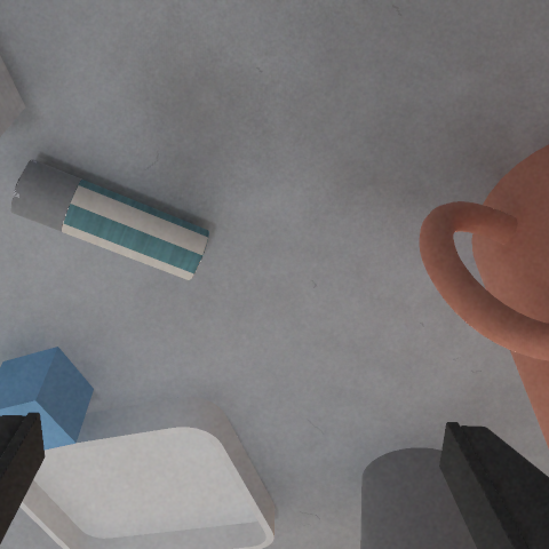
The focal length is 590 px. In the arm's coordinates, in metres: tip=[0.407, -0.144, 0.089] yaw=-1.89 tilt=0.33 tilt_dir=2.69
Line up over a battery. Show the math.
Battery: at (109, 220)
Spot straight below the gripper: (263, 153)
Gap right in the picture: about -0.055 m
Gap up in the picture: about -0.019 m
Picture right, in the arm's axes = (cos(yaw), sin(yaw)) = (cos(-1.89), sin(-1.89)) = (-0.314, -0.949)
Picture up, in the arm's axes = (-sin(yaw), cos(yaw)) = (0.949, -0.314)
Move = gap right * picture right + gap up * picture up = -0.055 * (-0.314, -0.949) + (-0.019) * (0.949, -0.314) = (-0.001, 0.058) m
Target = tip + move = (0.407, -0.144) + (-0.001, 0.058) = (0.406, -0.086) m
Length of the move = sqrt((-0.001)^2 + 0.058^2) = 0.058 m
Lined up to begin with (within 0.02 m)? 0.058 >= 0.02, so no
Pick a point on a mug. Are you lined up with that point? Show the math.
Mug: at (544, 284)
Spot straight below the gripper: (263, 153)
Gap right in the picture: about 0.084 m
Gap up in the picture: about -0.010 m
Picture right, in the arm's axes = (cos(yaw), sin(yaw)) = (cos(-1.89), sin(-1.89)) = (-0.314, -0.949)
Picture up, in the arm's axes = (-sin(yaw), cos(yaw)) = (0.949, -0.314)
Move = gap right * picture right + gap up * picture up = 0.084 * (-0.314, -0.949) + (-0.010) * (0.949, -0.314) = (-0.036, -0.077) m
Target = tip + move = (0.407, -0.144) + (-0.036, -0.077) = (0.371, -0.221) m
Length of the move = sqrt((-0.036)^2 + (-0.077)^2) = 0.085 m
Lined up (within 0.02 m)? 0.085 >= 0.02, so no
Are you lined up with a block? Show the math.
Block: at (41, 392)
Spot straight below the gripper: (263, 153)
Gap right in the picture: about -0.095 m
Gap up in the picture: about -0.108 m
Picture right, in the arm's axes = (cos(yaw), sin(yaw)) = (cos(-1.89), sin(-1.89)) = (-0.314, -0.949)
Picture up, in the arm's axes = (-sin(yaw), cos(yaw)) = (0.949, -0.314)
Move = gap right * picture right + gap up * picture up = -0.095 * (-0.314, -0.949) + (-0.108) * (0.949, -0.314) = (-0.073, 0.124) m
Target = tip + move = (0.407, -0.144) + (-0.073, 0.124) = (0.334, -0.020) m
Length of the move = sqrt((-0.073)^2 + 0.124^2) = 0.144 m
Lined up (within 0.02 m)? 0.144 >= 0.02, so no
